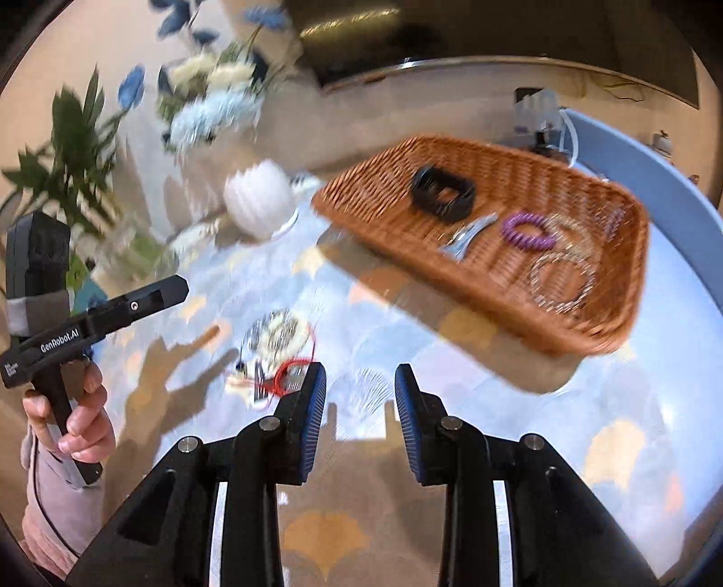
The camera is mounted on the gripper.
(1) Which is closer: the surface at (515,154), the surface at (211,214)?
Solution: surface at (515,154)
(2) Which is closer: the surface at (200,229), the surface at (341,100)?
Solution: surface at (341,100)
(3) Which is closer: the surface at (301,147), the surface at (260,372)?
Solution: surface at (260,372)
